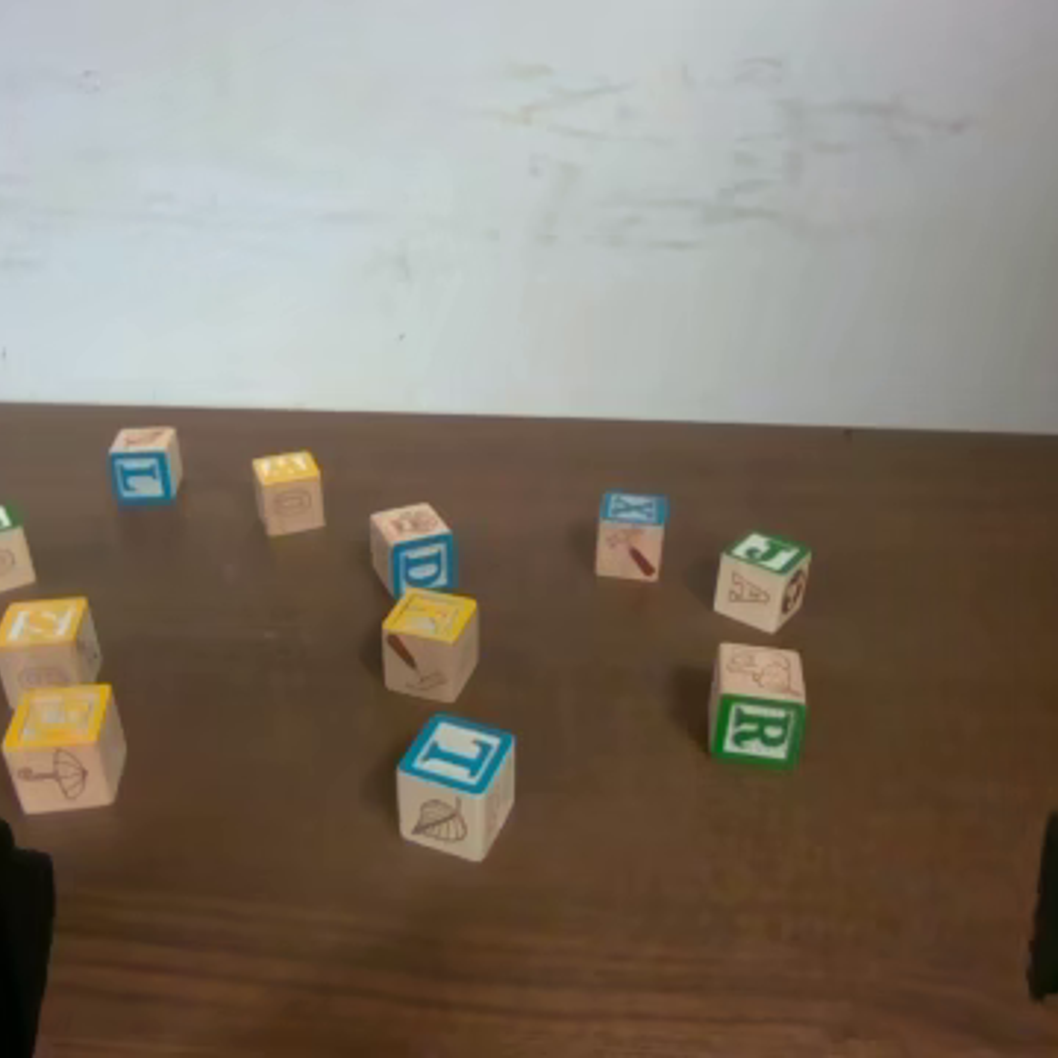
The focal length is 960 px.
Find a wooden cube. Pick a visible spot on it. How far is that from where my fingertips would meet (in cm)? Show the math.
Where the fingertips would meet: at (489, 875), depth ~ 9.5 cm
Wooden cube: at (66, 745), depth ~ 31.5 cm
Forward = object depth - fingertip depth = 31.5 - 9.5 = 22.0 cm
Right of the fingertips ~ -14.1 cm
Down from the fingertips ~ 3.8 cm
Total distance = sqrt(forward**2 + right**2 + down**2) = sqrt(22.0**2 + (-14.1)**2 + 3.8**2) = 26.4 cm
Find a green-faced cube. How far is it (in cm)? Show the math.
Pixel: (756, 695)
Edges: (752, 762), (765, 648)
Size in the image = sqrt((765 - 752)**2 + (762 - 648)**2) = 115 px
Real size ~ 4.2 cm
Distance = focal length * real size / size in the image = 960 * 4.2 / 115 = 35.1 cm
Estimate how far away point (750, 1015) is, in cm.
26.5
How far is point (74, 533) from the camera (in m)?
0.494
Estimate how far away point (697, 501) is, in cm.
53.7
